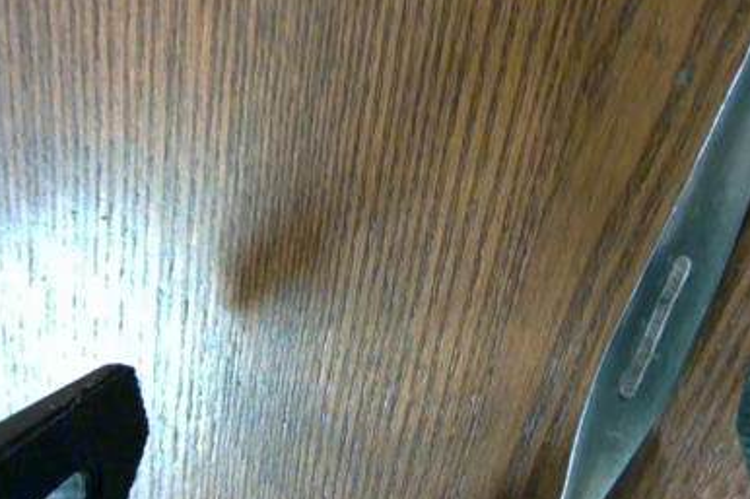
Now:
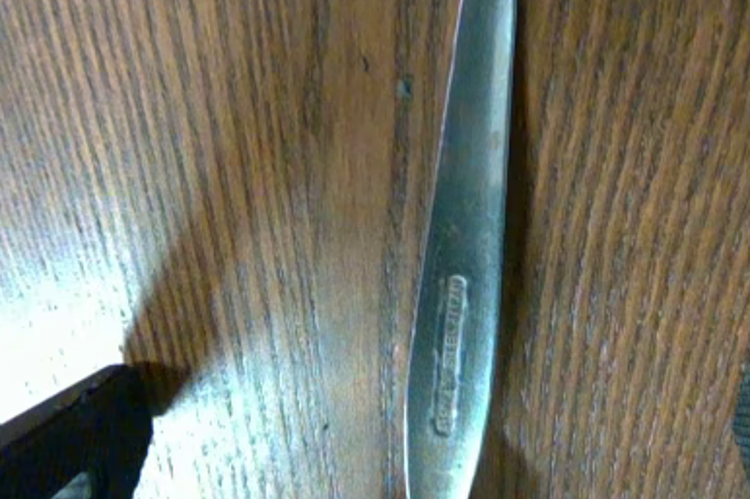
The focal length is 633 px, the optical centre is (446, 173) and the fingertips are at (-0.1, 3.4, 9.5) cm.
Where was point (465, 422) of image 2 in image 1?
[646, 392]
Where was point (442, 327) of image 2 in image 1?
[655, 300]
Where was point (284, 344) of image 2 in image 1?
[484, 285]
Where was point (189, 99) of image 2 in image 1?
[488, 42]
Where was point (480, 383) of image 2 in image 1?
[675, 359]
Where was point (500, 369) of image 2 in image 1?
[692, 350]
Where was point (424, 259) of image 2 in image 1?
[662, 233]
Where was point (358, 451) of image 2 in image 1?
[510, 401]
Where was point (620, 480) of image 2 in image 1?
[738, 484]
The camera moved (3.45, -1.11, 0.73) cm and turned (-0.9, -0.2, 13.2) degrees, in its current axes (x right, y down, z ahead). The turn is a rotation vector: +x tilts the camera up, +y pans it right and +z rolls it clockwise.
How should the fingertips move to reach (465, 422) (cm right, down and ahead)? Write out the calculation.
Match in image 1: (646, 392)
Lens distortion: small
Corrected for the turn = (646, 392) rotated by (0.9, 0.2, -13.2) degrees = (691, 330)
Shift in x = 691 - 465 = 226 px
Pixels from centre = 691 - 446 = 245 px
Depth = (focal length · move right - pixels from centre · move ahead) / shift = (633 · 3.45 - 245 · 0.73) / 226 = (2183.85 - 178.85) / 226 = 2005 / 226 = 8.9 cm
Right of the camera = (x - centre x) · depth / focal length = (465 - 446) · 8.9 / 633 = 0.3 cm
Down from the camera = (y - centre y) · depth / focal length = (422 - 173) · 8.9 / 633 = 3.5 cm
Offset = (right, down, depth) - fingertips = (0.3, 3.5, 8.9) - (-0.1, 3.4, 9.5) = (0.4, 0.1, -0.6) cm
Is that point where the fingertips would close? yes
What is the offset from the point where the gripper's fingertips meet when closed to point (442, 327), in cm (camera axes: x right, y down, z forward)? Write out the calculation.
Match in image 1: (655, 300)
Lens distortion: small
Corrected for the turn = (655, 300) rotated by (0.9, 0.2, -13.2) degrees = (679, 239)
Shift in x = 679 - 442 = 237 px
Pixels from centre = 679 - 446 = 233 px
Depth = (focal length · move right - pixels from centre · move ahead) / shift = (633 · 3.45 - 233 · 0.73) / 237 = (2183.85 - 170.09) / 237 = 2013.76 / 237 = 8.5 cm
Right of the camera = (x - centre x) · depth / focal length = (442 - 446) · 8.5 / 633 = -0.1 cm
Down from the camera = (y - centre y) · depth / focal length = (327 - 173) · 8.5 / 633 = 2.1 cm
Offset = (right, down, depth) - fingertips = (-0.1, 2.1, 8.5) - (-0.1, 3.4, 9.5) = (0.0, -1.3, -1.0) cm
Is that point where the fingertips would close? maybe
